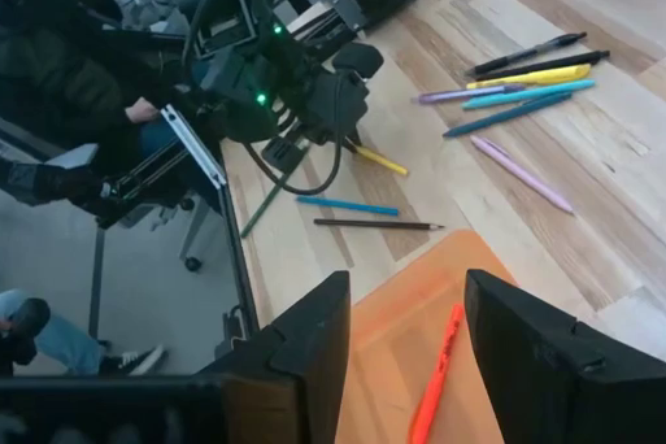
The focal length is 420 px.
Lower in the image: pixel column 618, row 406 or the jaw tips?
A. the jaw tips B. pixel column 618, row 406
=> B
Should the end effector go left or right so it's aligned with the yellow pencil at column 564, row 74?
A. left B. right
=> B
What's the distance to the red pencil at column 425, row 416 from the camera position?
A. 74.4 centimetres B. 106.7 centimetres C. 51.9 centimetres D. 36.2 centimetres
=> D
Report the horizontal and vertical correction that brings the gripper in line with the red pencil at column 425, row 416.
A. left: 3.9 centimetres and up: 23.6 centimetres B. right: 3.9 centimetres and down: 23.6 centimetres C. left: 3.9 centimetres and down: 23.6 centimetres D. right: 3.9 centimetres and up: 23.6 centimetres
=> B
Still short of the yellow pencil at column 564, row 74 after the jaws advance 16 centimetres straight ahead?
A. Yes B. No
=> A
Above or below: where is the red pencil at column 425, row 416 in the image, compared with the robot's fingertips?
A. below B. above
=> A
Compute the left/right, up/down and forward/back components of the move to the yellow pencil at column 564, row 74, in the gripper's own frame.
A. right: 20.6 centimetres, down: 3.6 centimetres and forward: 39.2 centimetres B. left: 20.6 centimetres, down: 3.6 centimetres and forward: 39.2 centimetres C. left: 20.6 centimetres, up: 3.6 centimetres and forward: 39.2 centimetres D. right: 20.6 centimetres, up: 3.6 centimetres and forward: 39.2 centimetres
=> D
